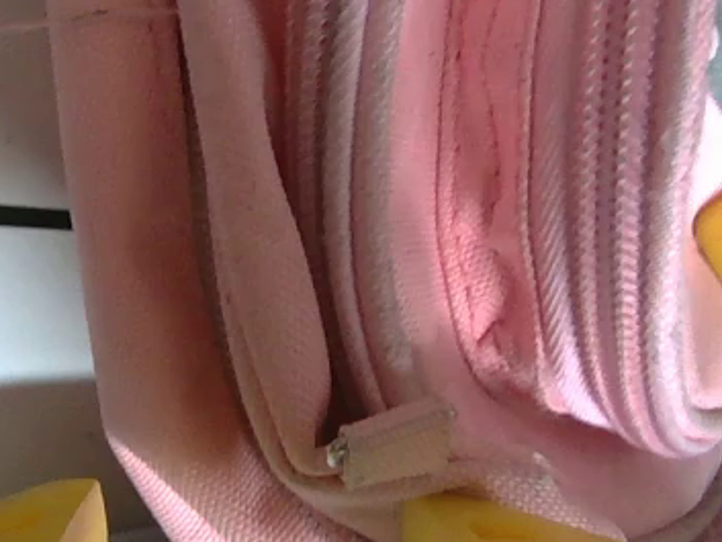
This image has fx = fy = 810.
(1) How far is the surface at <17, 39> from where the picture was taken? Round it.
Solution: Around 0.13 meters.
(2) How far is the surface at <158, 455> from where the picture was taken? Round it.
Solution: Around 0.09 meters.
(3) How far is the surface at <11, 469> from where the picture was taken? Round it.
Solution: Around 0.14 meters.
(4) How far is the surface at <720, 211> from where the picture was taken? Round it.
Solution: Around 0.15 meters.
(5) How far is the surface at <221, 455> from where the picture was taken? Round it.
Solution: Around 0.09 meters.
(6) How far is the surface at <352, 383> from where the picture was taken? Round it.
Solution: Around 0.09 meters.
